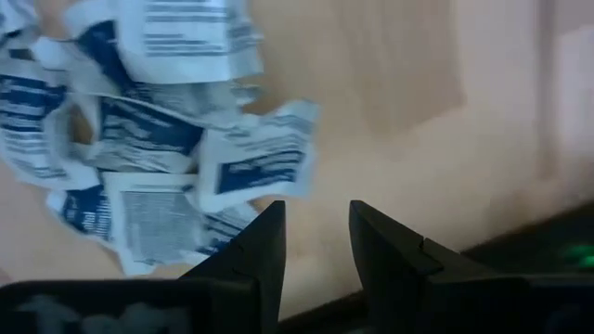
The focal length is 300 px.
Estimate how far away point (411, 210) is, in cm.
15.1
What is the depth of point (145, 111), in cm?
10.0
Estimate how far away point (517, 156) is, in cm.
14.7
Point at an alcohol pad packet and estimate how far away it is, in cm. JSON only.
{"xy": [256, 157], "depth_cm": 11.8}
